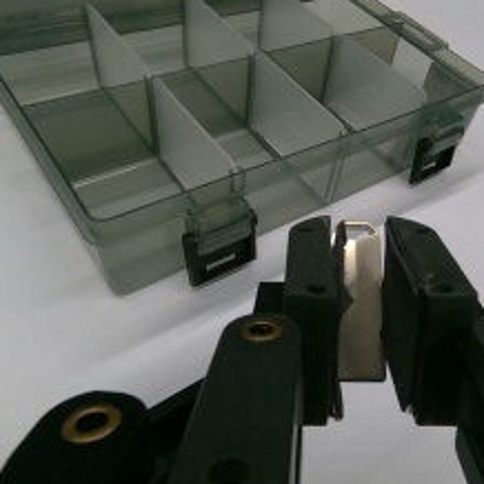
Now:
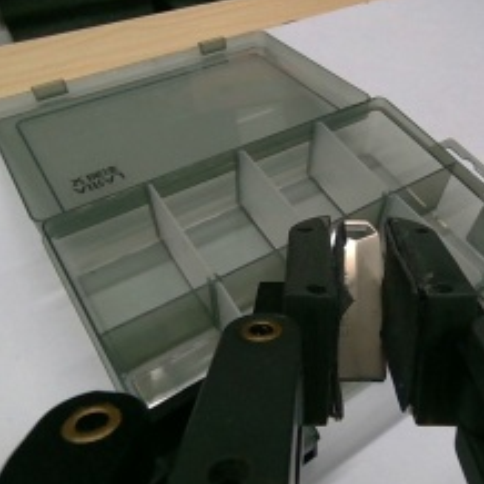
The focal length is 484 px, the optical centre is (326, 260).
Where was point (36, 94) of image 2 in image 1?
out of view
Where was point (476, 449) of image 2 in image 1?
on the gripper
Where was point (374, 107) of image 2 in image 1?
out of view
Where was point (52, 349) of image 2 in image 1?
out of view
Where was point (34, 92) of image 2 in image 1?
out of view
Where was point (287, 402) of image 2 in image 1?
on the gripper
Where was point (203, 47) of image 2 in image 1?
out of view
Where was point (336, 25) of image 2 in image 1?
out of view
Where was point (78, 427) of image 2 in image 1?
on the gripper
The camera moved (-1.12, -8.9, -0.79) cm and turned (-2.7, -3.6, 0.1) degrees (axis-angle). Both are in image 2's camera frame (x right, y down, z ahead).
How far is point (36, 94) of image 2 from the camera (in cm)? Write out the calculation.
In image 1: out of view, so can't triangulate
Depth by eye ≈ 29.3 cm
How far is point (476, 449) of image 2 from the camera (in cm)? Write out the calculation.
In image 1: it moves with the camera, so can't triangulate
Depth by eye ≈ 7.6 cm
